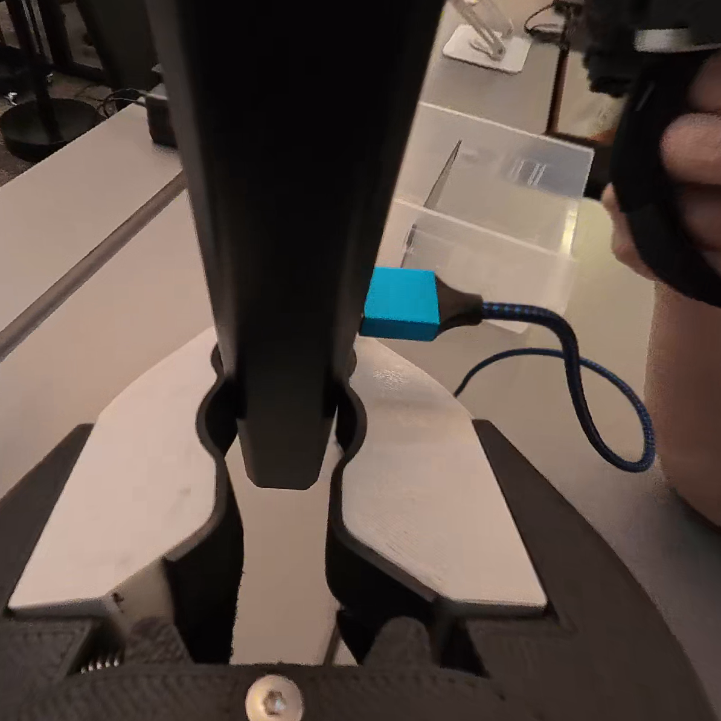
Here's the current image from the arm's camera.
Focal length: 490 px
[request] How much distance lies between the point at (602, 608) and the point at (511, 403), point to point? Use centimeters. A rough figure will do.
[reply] Roughly 39 centimeters.
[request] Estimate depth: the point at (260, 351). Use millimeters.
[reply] About 82 millimeters from the camera.
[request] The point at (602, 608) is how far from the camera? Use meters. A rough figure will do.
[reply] The camera is 0.07 meters from the point at (602, 608).
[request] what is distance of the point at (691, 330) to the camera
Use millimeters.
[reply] Maybe 306 millimeters.
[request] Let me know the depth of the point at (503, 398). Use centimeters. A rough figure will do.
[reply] The camera is 45 centimeters from the point at (503, 398).
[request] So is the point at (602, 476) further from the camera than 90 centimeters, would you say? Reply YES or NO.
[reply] NO.
